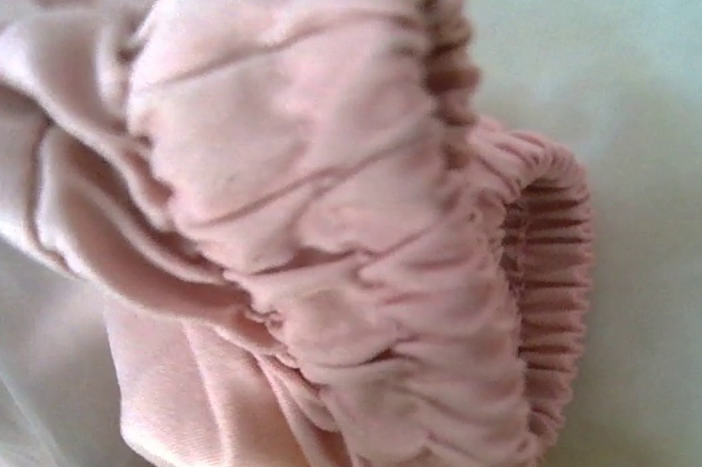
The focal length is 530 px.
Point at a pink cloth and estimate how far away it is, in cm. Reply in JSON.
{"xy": [339, 266], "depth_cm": 5.8}
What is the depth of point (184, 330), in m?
0.08
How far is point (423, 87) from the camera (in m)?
0.05
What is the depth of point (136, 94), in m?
0.06
